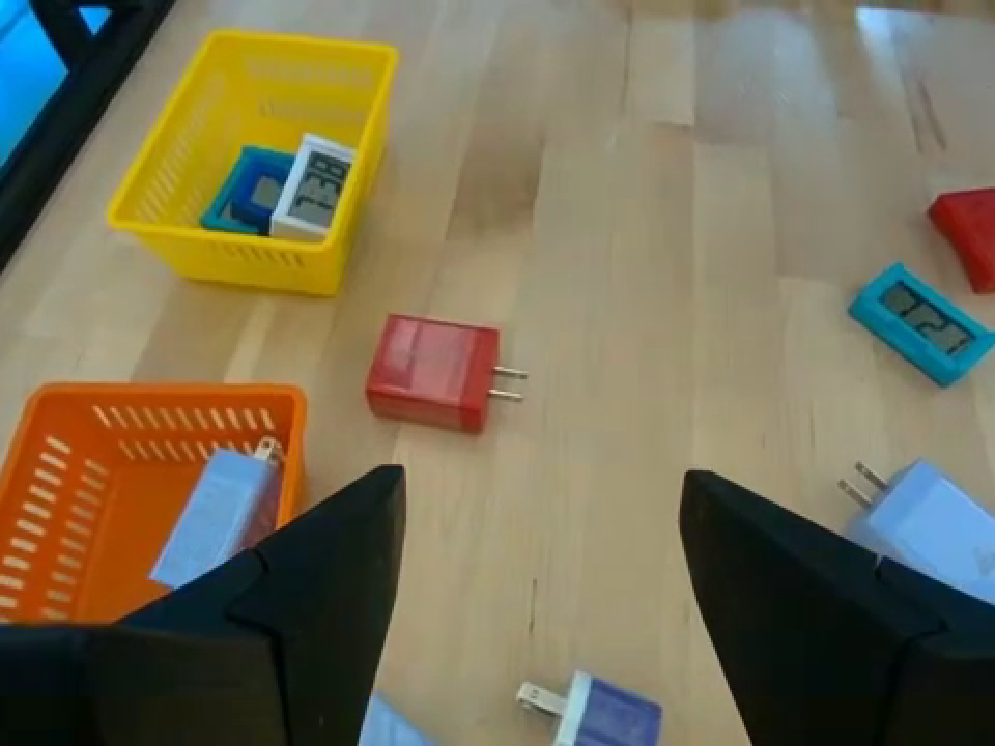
- Looking down the gripper's axis, how far ahead of the tips is the orange bin at [123, 498], in cm?
- 17.1 cm
- Report the distance the yellow bin at [278, 88] lies ahead of the fingertips along the gripper's heading. In cm, please.
- 34.7 cm
- Compared with the jaws, is the orange bin at [123, 498] on the left or the right?
- Left
- How far up or down in the gripper frame must the TCP shift to be aligned with the yellow bin at [278, 88], in cm?
- 8.4 cm up
- From what the wrist cam shows, up or down to be dead-on the orange bin at [123, 498]?
- Down
